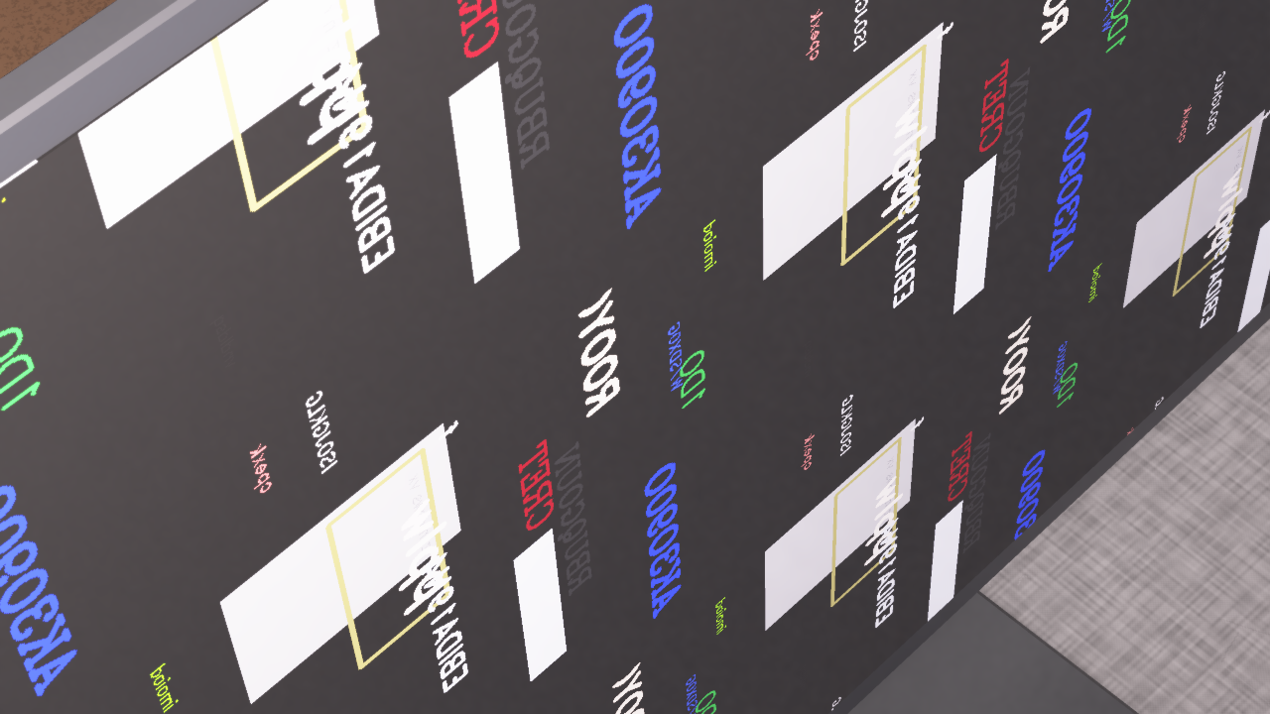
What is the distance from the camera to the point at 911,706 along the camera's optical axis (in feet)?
2.637

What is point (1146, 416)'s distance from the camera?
0.766 meters

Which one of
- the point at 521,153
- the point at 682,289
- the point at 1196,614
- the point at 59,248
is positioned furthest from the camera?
the point at 1196,614

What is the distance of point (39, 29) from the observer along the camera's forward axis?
99.4 centimetres

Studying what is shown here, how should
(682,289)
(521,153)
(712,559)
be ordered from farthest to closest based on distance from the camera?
(712,559), (682,289), (521,153)

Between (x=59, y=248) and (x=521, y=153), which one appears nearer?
(x=59, y=248)

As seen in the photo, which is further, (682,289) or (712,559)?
(712,559)

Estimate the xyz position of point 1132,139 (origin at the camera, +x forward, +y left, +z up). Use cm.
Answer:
(64.2, -11.6, 5.1)

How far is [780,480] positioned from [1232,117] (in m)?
0.164

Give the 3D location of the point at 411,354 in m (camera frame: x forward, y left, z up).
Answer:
(0.463, 0.038, 0.000)

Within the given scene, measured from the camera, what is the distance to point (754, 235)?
1.738 ft

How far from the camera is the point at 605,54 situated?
454 millimetres

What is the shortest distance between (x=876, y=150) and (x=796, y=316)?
0.040 metres

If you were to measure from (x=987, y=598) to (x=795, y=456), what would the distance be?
0.783 ft

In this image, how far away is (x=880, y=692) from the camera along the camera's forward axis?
80.7 centimetres

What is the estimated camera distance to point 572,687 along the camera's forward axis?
58.7 cm

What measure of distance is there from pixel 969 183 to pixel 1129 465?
295 mm

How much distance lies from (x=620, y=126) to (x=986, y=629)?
38.3 cm

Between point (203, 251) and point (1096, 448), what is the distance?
39.6 centimetres

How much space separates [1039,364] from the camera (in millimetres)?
681

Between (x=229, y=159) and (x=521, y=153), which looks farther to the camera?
(x=521, y=153)

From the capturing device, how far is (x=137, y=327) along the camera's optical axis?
0.403 meters

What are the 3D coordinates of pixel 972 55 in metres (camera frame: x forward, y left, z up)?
(0.555, -0.068, 0.061)
